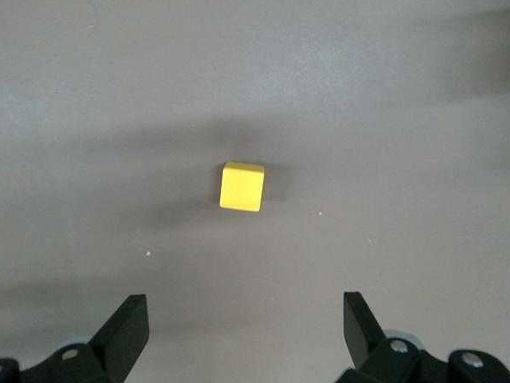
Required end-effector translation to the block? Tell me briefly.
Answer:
Looks like 1.8 centimetres left, 3.1 centimetres up and 23.9 centimetres forward.
